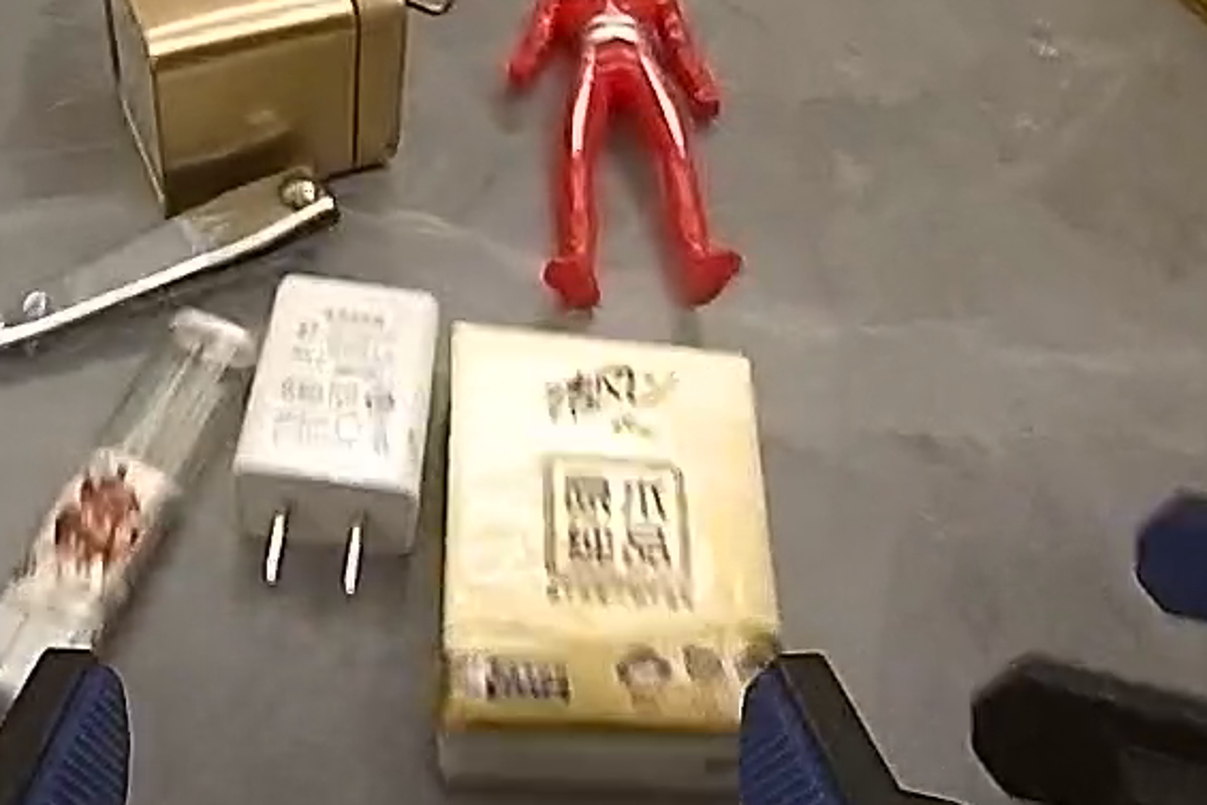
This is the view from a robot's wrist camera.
What is the true length of the white charger seen at (330, 453), not its size in pixels?
Answer: Approx. 4.7 centimetres.
width check, the white charger seen at (330, 453) vs 1 centimetre: is it wider
True or false?
Answer: True.
Distance of the gold tin seen at (259, 20) from the lens?
Answer: Approx. 24.0 centimetres.
